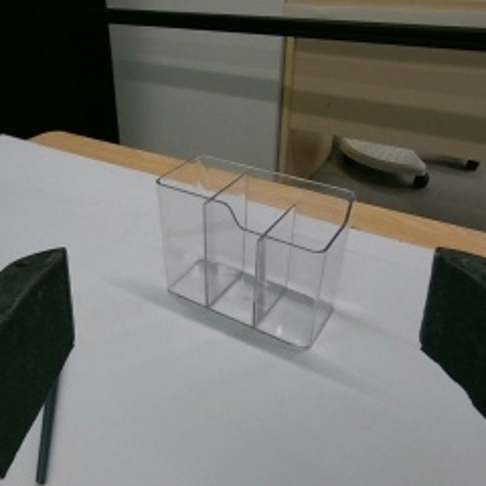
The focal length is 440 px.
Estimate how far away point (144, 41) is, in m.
1.668
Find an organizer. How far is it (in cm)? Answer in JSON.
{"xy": [248, 250], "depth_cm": 29.2}
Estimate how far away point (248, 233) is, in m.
0.284
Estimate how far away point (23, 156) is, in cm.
61.8
